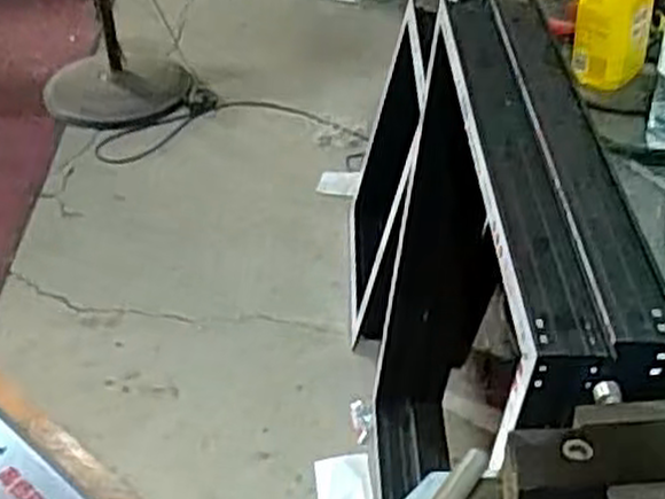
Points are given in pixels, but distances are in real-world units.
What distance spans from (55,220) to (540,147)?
1819mm

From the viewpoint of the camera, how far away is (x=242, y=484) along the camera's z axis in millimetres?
1876

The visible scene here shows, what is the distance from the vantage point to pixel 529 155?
998 millimetres

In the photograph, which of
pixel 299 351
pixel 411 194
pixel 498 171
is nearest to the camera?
pixel 498 171

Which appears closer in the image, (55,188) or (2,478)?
(2,478)

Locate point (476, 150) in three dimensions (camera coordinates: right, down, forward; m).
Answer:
(0.161, -0.110, 1.022)

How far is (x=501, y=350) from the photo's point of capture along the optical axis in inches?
79.53

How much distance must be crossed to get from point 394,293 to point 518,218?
3.445 feet

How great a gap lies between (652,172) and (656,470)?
627mm

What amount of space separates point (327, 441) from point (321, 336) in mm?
289

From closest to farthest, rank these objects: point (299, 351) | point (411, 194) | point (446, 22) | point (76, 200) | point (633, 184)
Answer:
point (633, 184) < point (446, 22) < point (411, 194) < point (299, 351) < point (76, 200)

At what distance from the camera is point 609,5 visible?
47.52 inches

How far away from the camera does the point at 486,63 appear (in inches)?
47.98

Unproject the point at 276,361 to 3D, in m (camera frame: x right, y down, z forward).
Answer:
(-0.122, 0.248, 2.052)

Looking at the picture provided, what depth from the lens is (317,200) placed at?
2.580m

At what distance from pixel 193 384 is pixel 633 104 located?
1.179m

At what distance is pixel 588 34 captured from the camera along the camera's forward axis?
1.256m

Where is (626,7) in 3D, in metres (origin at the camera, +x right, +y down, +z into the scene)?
(0.393, -0.323, 1.212)

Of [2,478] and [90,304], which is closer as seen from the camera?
[2,478]

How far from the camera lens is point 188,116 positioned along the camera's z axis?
2911 mm

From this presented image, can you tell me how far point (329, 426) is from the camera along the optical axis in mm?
1917

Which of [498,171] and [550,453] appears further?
[498,171]

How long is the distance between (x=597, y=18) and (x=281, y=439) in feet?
3.583
